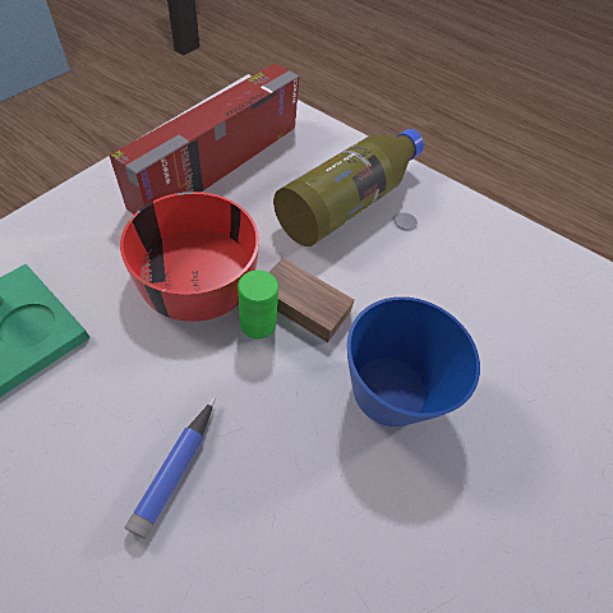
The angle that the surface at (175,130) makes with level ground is 0 deg.
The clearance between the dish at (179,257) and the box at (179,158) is 1.6 cm.
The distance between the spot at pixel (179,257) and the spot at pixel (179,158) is 8.8 cm.
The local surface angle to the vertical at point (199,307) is 5 deg.
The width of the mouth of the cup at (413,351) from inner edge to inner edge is 8.5 cm.
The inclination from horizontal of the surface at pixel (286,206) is 90 deg.
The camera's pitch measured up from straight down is 34 deg.
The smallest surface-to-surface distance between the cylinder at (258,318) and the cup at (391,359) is 6.1 cm.
